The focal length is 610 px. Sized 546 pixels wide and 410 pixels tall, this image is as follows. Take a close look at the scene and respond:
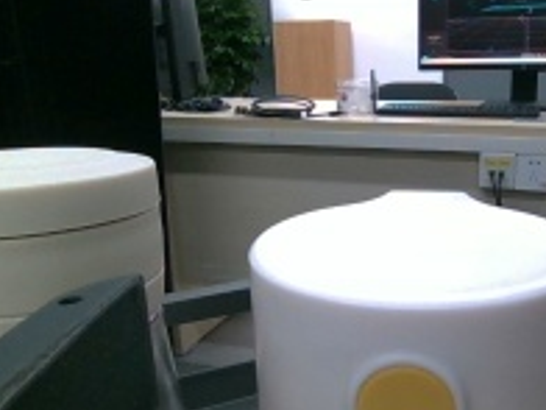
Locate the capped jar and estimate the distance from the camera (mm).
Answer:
(422, 369), 96 mm

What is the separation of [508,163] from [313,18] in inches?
107.69

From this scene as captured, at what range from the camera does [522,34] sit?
63.97 inches

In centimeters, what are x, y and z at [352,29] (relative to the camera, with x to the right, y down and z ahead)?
(49.8, -107.3, 379.2)

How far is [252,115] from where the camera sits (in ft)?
5.544

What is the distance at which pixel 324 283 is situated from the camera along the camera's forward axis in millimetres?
104

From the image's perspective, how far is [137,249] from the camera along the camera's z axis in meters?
0.176

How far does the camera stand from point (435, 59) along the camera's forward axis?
1.751m

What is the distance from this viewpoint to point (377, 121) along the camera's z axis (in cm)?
151.7

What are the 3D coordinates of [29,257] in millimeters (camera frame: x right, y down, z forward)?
(-57, 13, 158)

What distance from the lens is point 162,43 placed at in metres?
2.250

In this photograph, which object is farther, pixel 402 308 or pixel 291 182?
pixel 291 182

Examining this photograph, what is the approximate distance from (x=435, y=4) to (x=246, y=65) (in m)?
2.138

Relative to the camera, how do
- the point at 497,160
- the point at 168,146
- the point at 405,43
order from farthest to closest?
1. the point at 405,43
2. the point at 168,146
3. the point at 497,160

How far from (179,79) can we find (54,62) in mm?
818

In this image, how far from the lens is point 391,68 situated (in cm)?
373.1

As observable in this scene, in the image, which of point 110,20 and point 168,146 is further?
point 168,146

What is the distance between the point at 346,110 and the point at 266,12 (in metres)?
2.552
